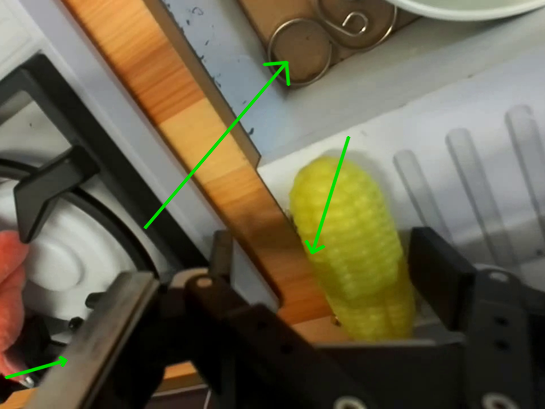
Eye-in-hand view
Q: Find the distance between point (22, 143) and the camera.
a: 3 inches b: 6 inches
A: b
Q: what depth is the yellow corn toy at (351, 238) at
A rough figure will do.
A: 6 inches
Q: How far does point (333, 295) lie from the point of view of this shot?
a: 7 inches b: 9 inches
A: a
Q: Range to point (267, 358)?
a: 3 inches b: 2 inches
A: a
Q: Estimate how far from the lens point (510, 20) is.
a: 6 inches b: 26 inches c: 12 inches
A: a
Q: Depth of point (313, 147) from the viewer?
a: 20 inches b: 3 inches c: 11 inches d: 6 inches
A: d
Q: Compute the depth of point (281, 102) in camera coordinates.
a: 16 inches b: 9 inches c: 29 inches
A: b
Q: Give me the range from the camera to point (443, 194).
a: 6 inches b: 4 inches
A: a
